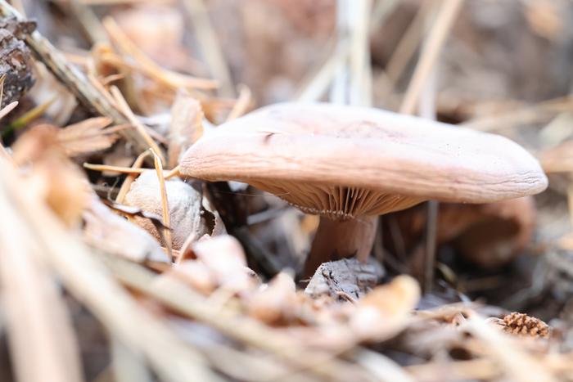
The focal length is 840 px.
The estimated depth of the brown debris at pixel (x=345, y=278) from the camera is 0.171 m.
